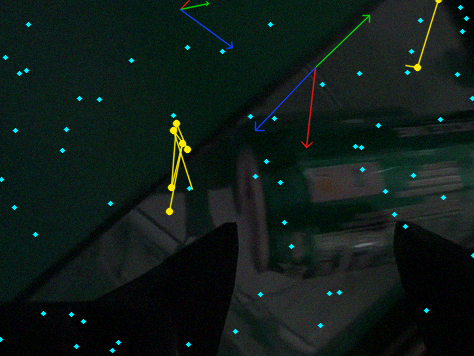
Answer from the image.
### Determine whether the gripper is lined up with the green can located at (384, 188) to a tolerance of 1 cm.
no

